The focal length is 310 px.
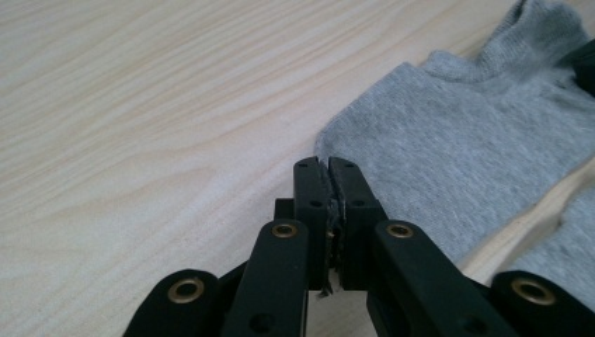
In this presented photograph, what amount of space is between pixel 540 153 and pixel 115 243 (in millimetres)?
164

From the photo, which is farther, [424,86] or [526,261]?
[424,86]

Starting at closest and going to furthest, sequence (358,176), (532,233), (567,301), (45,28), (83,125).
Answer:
(567,301) < (358,176) < (532,233) < (83,125) < (45,28)

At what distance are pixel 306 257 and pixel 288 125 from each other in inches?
3.47

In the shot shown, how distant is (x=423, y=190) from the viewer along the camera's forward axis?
10.5 cm

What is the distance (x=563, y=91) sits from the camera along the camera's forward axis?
127 millimetres

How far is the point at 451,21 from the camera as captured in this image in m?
0.175

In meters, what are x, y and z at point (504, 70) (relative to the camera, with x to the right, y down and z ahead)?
(0.090, -0.043, 0.132)

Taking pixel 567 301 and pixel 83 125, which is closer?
pixel 567 301

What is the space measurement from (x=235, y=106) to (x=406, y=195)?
0.295ft

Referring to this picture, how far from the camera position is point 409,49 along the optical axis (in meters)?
0.164

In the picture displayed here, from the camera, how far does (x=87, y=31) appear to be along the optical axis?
17.9 centimetres

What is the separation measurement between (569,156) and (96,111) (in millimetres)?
204

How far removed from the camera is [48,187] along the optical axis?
130 mm

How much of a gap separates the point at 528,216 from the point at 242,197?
10.8 centimetres

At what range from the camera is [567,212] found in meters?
0.116

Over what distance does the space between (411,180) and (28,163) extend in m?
0.164

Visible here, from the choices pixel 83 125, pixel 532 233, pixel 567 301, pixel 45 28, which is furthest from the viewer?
pixel 45 28

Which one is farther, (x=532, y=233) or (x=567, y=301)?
(x=532, y=233)

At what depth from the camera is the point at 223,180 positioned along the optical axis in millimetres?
129

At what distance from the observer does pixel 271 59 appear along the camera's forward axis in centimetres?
16.3

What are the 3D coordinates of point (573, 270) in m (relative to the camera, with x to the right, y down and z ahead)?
(0.081, 0.030, 0.089)

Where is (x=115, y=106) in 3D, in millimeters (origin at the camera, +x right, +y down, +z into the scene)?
(-91, -31, 151)
